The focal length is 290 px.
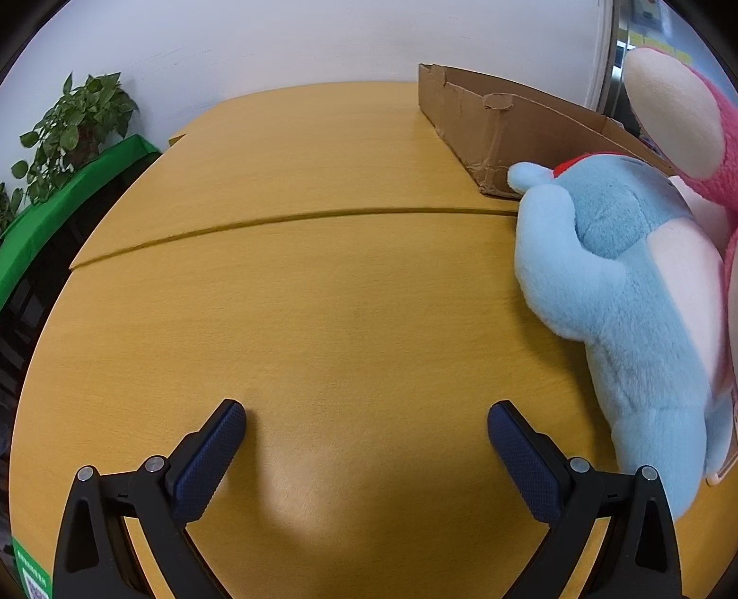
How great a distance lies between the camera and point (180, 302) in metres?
0.147

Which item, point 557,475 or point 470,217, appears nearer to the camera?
point 557,475

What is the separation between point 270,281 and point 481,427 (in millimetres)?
131

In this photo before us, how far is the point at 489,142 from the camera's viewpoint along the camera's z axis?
18.3cm

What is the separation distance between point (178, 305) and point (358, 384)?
116 mm

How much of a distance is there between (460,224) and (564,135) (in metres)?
0.118

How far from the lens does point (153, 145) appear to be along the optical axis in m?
0.711

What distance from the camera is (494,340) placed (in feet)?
0.443

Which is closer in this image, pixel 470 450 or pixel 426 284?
pixel 470 450

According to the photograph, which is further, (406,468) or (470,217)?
(470,217)

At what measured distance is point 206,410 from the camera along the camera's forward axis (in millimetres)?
108

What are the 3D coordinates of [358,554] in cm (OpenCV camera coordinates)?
(-0.4, 9.1, 7.4)

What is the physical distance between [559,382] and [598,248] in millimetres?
68

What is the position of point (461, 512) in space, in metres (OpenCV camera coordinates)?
(0.035, 0.080, 0.084)

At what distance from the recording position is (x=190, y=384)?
0.115 metres

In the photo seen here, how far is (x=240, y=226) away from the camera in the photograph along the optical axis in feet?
0.638

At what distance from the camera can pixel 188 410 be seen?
0.107m
